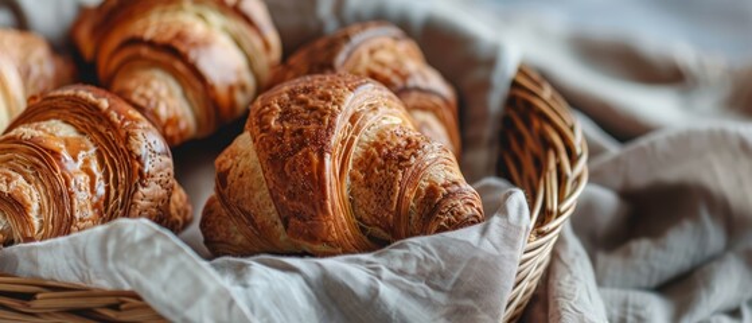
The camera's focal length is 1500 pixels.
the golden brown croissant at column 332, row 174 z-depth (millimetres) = 695
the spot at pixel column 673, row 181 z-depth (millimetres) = 908
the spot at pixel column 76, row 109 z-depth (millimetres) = 737
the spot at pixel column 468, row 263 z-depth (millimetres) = 667
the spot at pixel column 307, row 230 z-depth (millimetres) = 692
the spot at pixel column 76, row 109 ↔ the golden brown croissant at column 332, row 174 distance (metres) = 0.138
